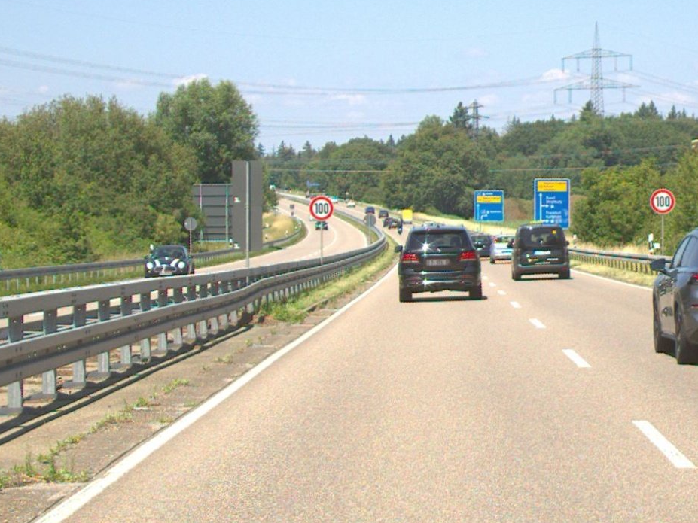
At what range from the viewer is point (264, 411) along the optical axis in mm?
21850

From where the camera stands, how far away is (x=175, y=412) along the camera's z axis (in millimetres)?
21926

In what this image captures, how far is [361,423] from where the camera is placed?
2056 centimetres

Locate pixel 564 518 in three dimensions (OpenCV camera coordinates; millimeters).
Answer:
(1149, 1366, 13733)

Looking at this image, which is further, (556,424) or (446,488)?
(556,424)

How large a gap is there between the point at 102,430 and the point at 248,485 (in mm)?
4191

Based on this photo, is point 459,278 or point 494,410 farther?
point 459,278

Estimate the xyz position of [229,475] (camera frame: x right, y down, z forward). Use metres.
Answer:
(-0.74, 1.32, 16.11)

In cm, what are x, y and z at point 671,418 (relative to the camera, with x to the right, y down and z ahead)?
(257, 124, 2044)

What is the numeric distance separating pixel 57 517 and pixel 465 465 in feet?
12.0

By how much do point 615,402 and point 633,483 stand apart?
709 cm

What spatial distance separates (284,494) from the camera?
591 inches

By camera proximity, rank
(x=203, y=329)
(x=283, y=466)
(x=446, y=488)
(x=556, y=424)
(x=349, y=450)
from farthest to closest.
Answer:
(x=203, y=329)
(x=556, y=424)
(x=349, y=450)
(x=283, y=466)
(x=446, y=488)

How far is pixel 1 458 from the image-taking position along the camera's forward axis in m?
17.6

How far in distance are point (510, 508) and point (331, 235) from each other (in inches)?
2499

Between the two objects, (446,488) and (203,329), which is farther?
(203,329)

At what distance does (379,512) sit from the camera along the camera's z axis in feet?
45.9

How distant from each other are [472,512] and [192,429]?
6.12 metres

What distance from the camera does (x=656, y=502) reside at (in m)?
14.4

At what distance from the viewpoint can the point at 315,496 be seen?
49.0 feet

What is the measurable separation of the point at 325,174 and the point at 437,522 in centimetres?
6444

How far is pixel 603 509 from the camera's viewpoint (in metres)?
14.2

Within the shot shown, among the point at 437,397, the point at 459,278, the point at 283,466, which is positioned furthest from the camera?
the point at 459,278
